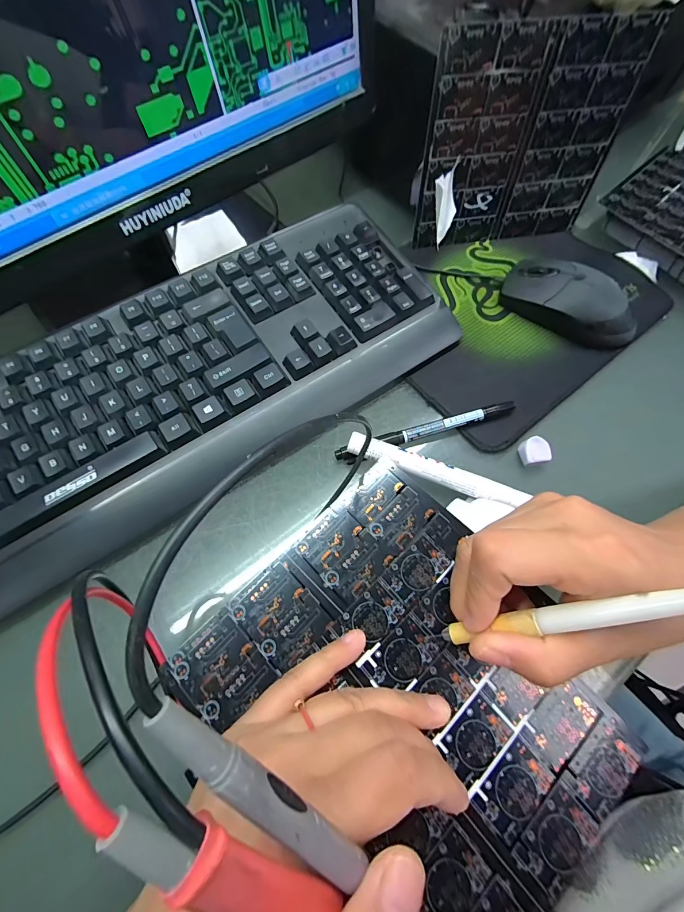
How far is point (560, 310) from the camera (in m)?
0.29
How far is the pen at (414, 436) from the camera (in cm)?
27.2
